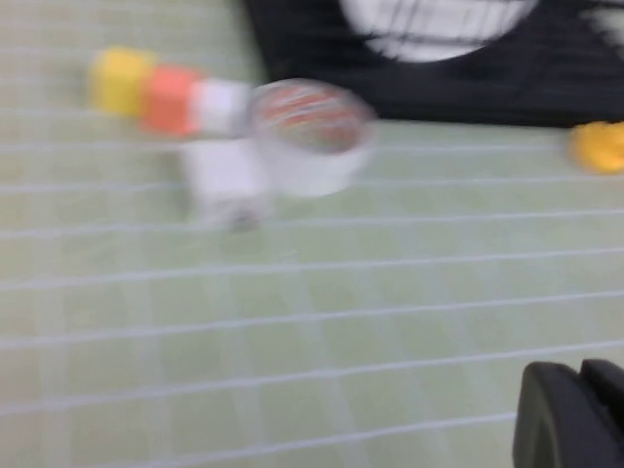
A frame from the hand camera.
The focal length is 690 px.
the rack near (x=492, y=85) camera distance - 63.3 centimetres
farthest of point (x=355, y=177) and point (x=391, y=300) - point (x=355, y=177)
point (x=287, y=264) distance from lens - 44.9 centimetres
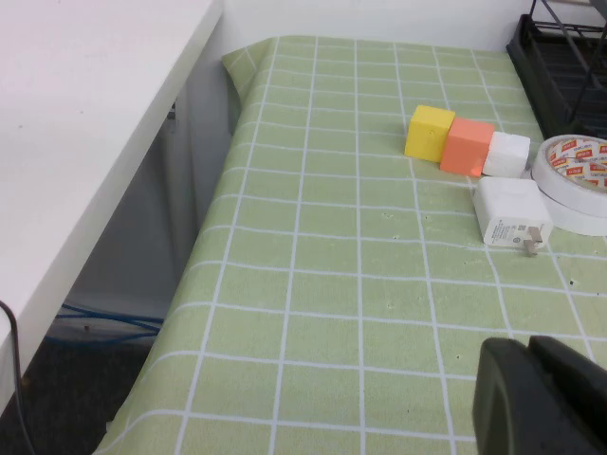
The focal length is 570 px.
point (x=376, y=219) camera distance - 45.6 centimetres
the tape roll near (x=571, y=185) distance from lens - 44.3 centimetres
